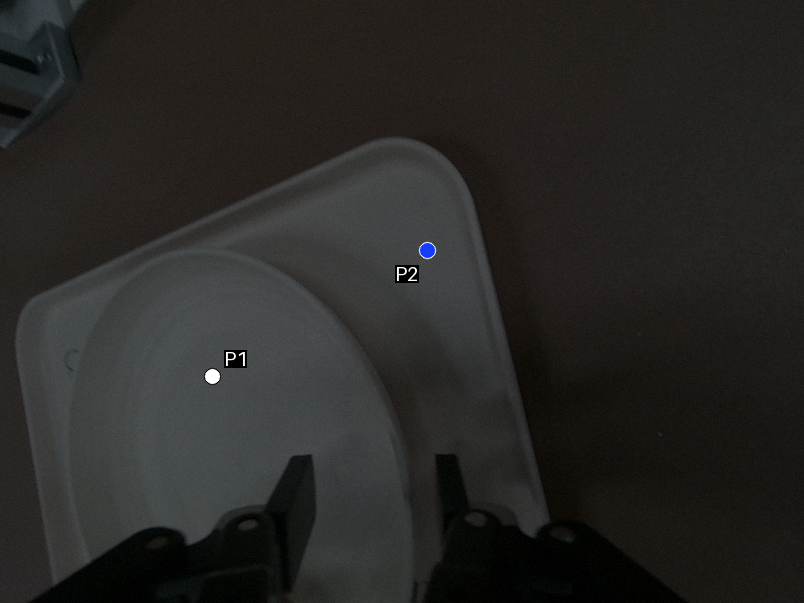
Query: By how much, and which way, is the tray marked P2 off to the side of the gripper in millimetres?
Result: Looks like 19 millimeters to the right.
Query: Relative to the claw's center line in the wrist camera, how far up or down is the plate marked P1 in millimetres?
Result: Shift 21 millimeters up to line up.
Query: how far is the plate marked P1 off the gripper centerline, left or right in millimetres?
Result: Just about 75 millimeters to the left.
